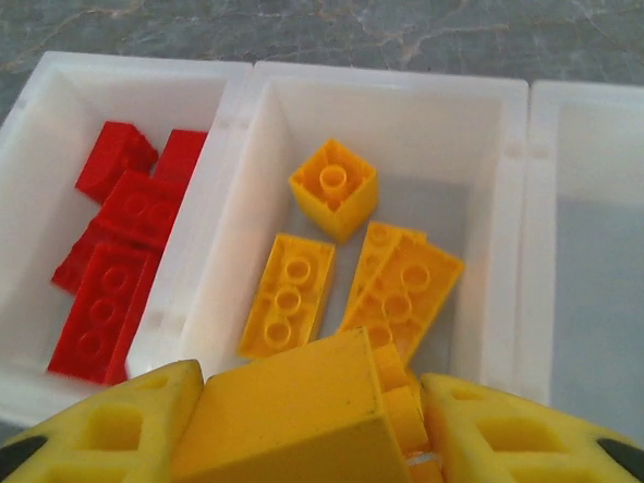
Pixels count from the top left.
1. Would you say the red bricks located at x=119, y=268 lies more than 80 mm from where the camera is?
Yes
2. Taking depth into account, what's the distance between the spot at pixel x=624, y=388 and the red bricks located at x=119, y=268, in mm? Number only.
244
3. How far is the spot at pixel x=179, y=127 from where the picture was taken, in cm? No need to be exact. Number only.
24
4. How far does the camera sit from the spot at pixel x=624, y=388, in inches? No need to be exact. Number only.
8
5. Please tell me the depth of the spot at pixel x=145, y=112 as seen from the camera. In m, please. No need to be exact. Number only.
0.24
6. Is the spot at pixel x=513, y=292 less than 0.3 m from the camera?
Yes
